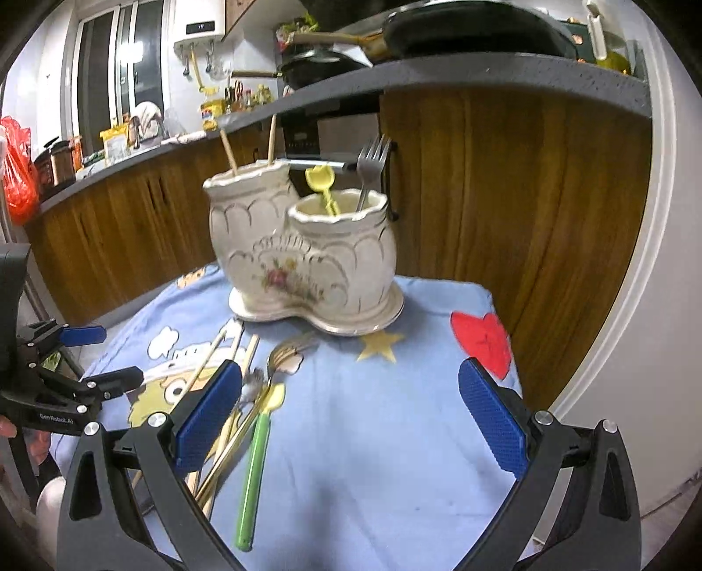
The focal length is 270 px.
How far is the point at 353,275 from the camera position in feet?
0.657

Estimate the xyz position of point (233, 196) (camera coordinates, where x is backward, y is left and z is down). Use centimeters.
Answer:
(-19.4, 9.1, -7.3)

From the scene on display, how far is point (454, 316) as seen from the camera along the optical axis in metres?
0.257

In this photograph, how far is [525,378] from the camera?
1.228ft

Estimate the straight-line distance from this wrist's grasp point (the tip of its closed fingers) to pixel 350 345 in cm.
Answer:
11.5

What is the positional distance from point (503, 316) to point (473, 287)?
0.445ft

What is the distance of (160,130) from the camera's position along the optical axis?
1.176 m

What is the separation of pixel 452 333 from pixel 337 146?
1.551ft

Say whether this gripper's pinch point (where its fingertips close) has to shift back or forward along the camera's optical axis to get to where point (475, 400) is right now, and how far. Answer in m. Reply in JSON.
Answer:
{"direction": "back", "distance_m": 0.037}

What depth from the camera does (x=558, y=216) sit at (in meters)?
0.253

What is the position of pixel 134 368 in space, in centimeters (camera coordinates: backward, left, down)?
(-14.8, 15.9, 6.0)

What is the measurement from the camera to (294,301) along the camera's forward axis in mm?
252

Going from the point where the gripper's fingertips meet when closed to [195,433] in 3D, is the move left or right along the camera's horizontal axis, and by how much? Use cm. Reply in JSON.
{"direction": "left", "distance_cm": 4.9}

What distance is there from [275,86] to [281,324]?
5.807 feet

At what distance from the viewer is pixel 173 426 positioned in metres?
0.062

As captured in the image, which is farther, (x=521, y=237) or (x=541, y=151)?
(x=521, y=237)

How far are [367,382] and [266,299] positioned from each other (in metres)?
0.121

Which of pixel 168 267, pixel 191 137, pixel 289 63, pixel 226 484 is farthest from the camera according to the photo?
pixel 168 267

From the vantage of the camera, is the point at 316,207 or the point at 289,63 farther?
the point at 289,63

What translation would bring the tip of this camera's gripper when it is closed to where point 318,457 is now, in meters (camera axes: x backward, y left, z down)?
(-0.025, 0.021, 0.076)

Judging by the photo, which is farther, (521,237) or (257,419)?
(521,237)

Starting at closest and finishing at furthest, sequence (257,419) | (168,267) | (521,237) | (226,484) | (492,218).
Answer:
1. (226,484)
2. (257,419)
3. (521,237)
4. (492,218)
5. (168,267)

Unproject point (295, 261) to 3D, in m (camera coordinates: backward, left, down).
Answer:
(-0.210, 0.041, -0.021)

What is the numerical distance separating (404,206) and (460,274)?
0.157 m

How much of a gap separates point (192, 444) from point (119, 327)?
1.562 meters

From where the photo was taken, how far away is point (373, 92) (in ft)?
1.280

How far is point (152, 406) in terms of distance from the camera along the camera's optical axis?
0.183 meters
